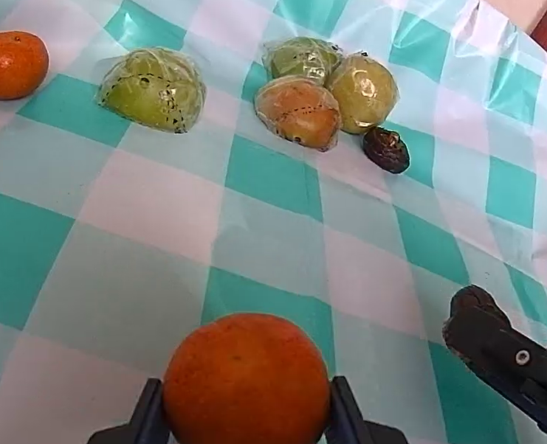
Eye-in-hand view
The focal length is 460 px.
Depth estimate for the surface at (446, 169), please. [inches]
around 14.5 inches
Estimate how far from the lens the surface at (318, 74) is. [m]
around 0.330 metres
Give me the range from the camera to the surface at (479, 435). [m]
around 0.176 metres
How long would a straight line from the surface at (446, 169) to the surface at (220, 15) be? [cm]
around 22.4 centimetres
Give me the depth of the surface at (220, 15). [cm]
around 34.0 centimetres
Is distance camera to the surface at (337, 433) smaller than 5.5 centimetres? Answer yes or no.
no
